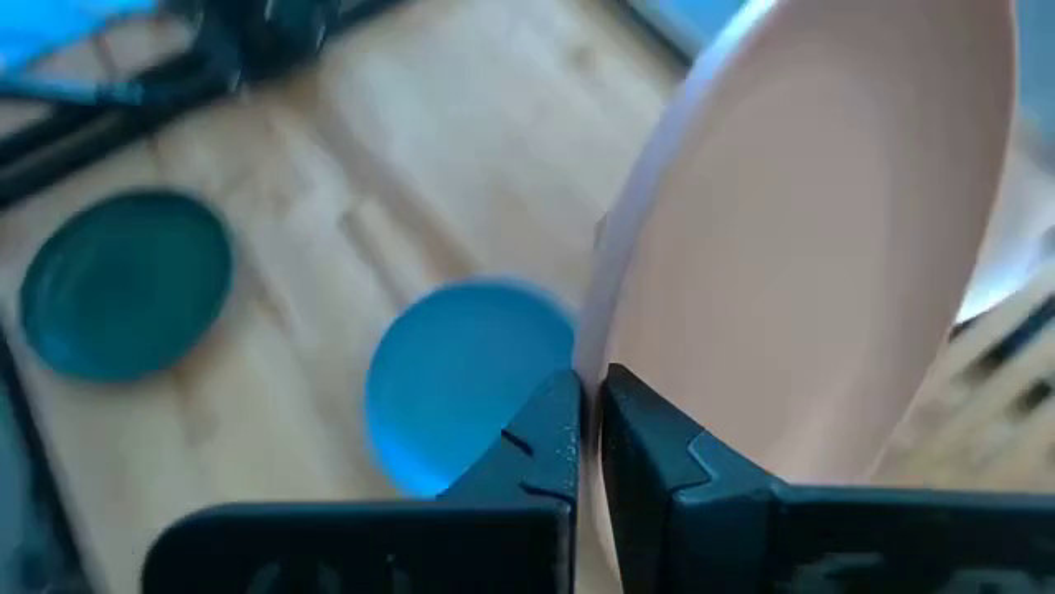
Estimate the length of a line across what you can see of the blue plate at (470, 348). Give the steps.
Real size ≈ 19.5 cm
Edge pixels: (374, 453), (536, 288)
Apparent size = √((536 − 374)² + (453 − 288)²) = 231 px
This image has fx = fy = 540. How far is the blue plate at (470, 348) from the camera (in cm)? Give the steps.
Distance = focal length × real size ÷ apparent size = 540 × 19.5 ÷ 231 = 45.6 cm
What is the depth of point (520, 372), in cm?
47.7
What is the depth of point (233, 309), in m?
0.519
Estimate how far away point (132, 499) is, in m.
0.459
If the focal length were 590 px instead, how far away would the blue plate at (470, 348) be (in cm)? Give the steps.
Distance = focal length × real size ÷ apparent size = 590 × 19.5 ÷ 231 = 49.8 cm
